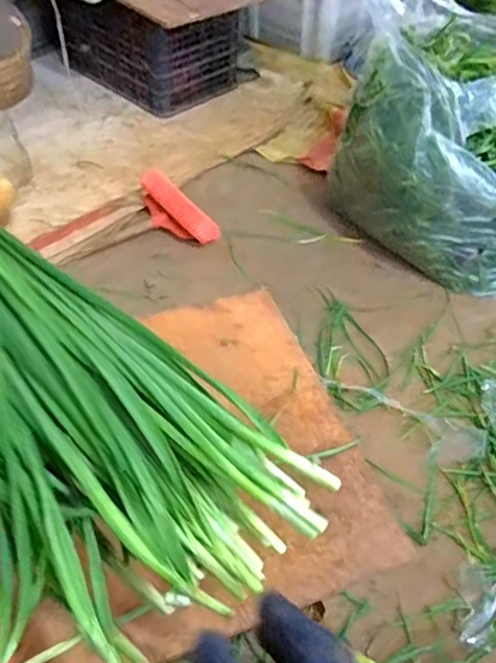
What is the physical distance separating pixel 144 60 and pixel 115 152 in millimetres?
290

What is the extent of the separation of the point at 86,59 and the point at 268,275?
2.903 feet

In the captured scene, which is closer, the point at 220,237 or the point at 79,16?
the point at 220,237

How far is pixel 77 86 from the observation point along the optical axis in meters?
1.787

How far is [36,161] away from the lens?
1.495 meters

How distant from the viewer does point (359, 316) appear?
1227 millimetres

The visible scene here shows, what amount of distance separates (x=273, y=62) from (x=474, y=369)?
129.9 cm

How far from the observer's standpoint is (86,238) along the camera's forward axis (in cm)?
135.5

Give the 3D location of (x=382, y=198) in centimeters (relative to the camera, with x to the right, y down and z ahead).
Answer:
(27.6, -26.5, 121.9)

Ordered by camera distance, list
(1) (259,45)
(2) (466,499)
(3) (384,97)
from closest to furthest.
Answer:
(2) (466,499)
(3) (384,97)
(1) (259,45)

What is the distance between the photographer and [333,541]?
21.12 inches

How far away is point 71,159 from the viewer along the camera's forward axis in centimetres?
152.7

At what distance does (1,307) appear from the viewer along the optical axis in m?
0.286

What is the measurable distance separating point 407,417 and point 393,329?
219 mm

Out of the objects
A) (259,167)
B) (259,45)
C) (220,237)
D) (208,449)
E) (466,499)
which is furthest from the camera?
(259,45)

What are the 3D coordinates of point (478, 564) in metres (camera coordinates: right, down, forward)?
(0.360, 0.361, 0.847)

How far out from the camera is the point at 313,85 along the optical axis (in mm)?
1812

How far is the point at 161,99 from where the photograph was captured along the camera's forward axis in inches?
69.96

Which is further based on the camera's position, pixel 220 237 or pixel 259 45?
pixel 259 45

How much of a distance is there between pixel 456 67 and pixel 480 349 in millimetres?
545

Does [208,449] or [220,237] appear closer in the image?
[208,449]

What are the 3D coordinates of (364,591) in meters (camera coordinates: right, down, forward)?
(0.177, 0.393, 0.832)

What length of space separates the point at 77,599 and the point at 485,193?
1.039 metres
